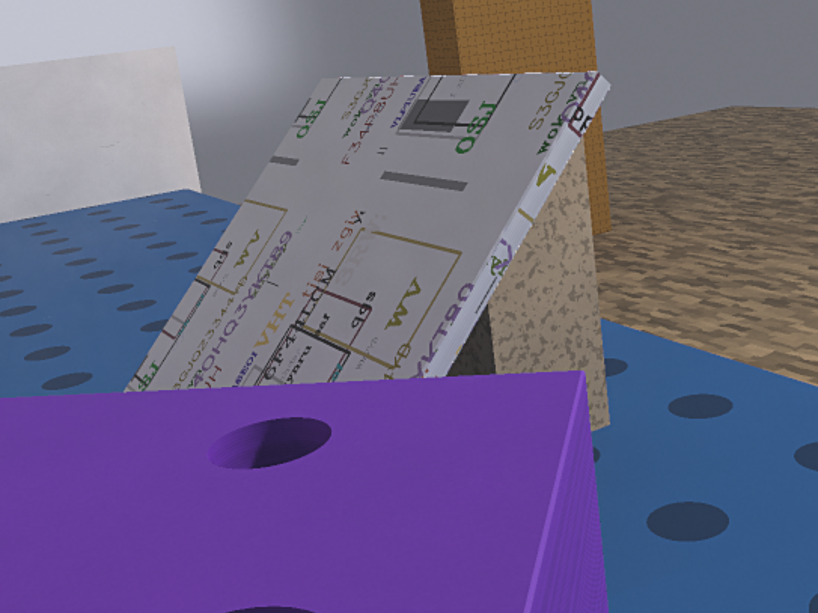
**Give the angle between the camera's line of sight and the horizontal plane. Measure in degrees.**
16

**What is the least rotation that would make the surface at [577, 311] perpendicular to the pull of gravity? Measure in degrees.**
90

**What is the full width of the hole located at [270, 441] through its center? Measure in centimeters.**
1.7

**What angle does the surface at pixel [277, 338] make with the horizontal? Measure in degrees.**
46

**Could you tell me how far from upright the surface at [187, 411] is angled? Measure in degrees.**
90

